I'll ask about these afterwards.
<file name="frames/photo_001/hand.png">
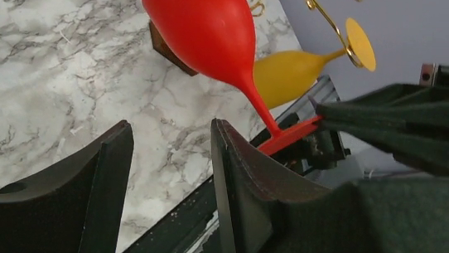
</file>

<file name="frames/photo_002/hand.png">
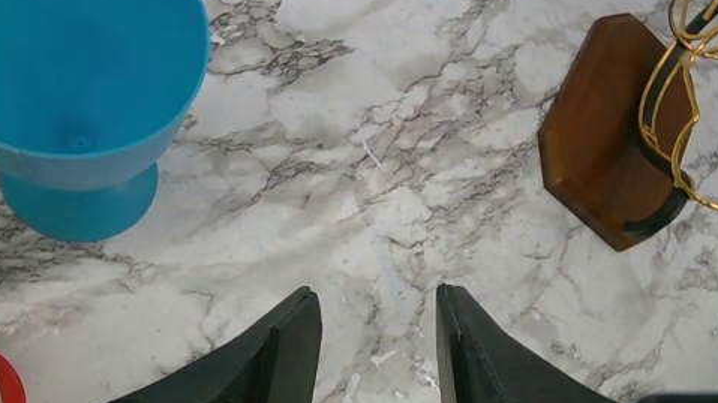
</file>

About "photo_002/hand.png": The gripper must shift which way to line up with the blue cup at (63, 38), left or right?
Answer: Left.
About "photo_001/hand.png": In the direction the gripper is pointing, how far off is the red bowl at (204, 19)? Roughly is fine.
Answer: 12cm.
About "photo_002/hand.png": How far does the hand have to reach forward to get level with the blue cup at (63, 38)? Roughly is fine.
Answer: 12cm.
